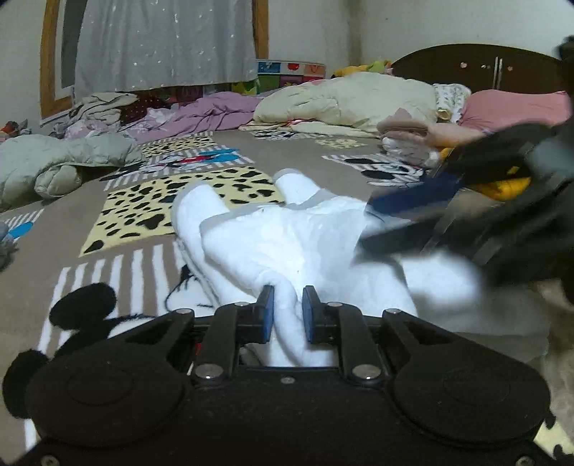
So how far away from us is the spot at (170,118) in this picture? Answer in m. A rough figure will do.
1.10 metres
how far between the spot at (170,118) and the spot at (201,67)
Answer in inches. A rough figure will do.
20 inches
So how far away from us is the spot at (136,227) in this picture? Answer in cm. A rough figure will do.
31 centimetres
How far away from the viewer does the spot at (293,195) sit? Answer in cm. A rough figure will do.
30 centimetres
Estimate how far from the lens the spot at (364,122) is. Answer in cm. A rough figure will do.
90 centimetres
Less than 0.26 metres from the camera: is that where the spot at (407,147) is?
no
